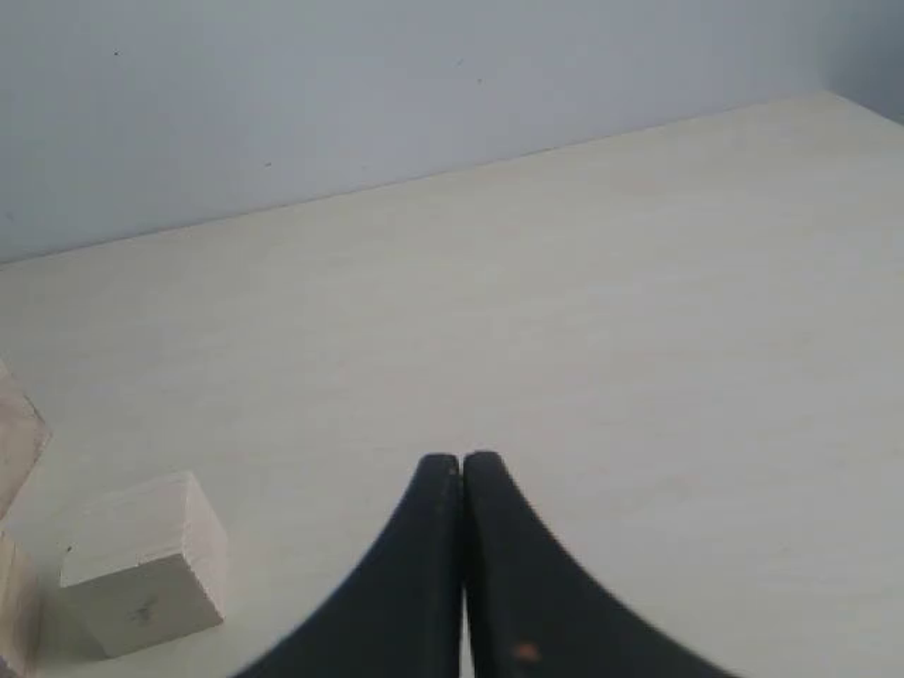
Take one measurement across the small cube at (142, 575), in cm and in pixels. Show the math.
True size: about 6.7 cm
Edge pixels: (115, 491), (164, 642)
Apparent size = sqrt((164 - 115)^2 + (642 - 491)^2) = 159 px
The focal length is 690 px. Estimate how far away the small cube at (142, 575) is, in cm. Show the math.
Depth = focal length * true size / apparent size = 690 * 6.7 / 159 = 29.1 cm
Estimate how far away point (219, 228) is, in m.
0.641
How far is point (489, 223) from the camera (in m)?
0.574
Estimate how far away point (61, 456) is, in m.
0.406
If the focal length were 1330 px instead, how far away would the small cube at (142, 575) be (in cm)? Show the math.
Depth = focal length * true size / apparent size = 1330 * 6.7 / 159 = 56.0 cm
